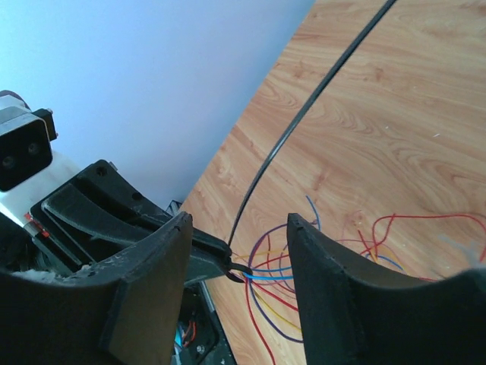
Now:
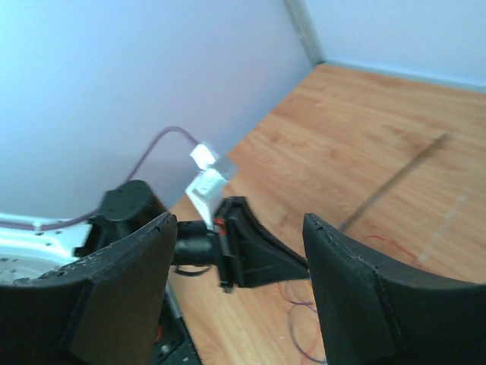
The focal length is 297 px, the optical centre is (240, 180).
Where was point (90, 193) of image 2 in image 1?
hidden
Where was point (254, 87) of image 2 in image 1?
[264, 11]
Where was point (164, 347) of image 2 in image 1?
[199, 348]
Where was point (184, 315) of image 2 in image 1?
[218, 310]
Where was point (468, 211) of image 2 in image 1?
out of view
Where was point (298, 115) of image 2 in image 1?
[325, 32]
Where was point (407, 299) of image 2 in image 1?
on the gripper
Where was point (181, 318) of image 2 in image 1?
[215, 312]
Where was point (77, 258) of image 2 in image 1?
hidden
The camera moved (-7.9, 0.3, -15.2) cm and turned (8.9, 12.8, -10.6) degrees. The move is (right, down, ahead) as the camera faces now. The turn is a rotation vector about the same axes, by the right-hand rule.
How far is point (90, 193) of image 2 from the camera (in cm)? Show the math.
Same point in image 1: hidden, so can't triangulate
Depth by eye ≈ 76.1 cm
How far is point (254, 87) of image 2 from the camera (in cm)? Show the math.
Same point in image 1: (264, 11)
Lens distortion: small
Corrected for the turn = (264, 11) rotated by (-8.9, -12.8, 10.6) degrees = (223, 69)
Disparity in x = 223 - 254 = -31 px
Pixels from centre = 223 - 240 = -17 px
Depth = (focal length × move right - pixels from centre × move ahead) / disparity = (297 × (-7.9) - (-17) × (-15.2)) / (-31) = (-2346.3 - 258.4) / (-31) = -2604.7 / (-31) = 84.0 cm
